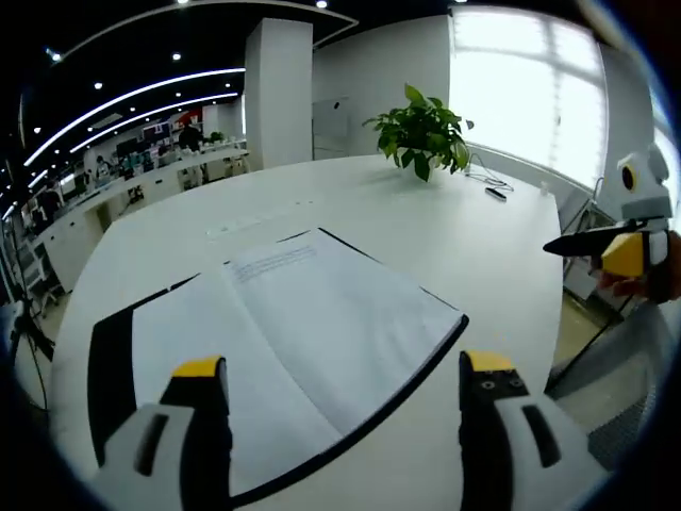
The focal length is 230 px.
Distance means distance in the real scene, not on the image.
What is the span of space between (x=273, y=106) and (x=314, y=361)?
288.6cm

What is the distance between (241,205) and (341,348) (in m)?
0.507

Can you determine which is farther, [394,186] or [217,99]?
[217,99]

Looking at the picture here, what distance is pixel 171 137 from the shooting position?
3128 mm

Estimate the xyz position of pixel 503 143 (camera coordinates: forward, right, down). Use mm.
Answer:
(1571, 1583, -1103)

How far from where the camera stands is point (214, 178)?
155.90 inches

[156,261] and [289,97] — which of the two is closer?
[156,261]

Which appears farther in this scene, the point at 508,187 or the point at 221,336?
the point at 508,187

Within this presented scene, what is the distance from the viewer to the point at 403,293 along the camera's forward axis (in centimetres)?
27.2

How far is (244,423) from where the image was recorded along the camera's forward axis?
13.5cm

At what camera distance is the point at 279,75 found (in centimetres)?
199.2

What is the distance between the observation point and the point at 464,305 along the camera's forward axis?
0.263 meters

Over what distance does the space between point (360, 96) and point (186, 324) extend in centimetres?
330.5

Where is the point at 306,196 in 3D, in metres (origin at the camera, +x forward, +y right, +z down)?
(0.610, -0.101, -0.166)

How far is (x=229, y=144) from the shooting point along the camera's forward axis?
3.924 m

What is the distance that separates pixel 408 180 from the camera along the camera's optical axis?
797 millimetres

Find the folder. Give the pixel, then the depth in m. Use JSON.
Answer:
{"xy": [319, 319], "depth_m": 0.237}

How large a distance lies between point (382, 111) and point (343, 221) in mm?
2692
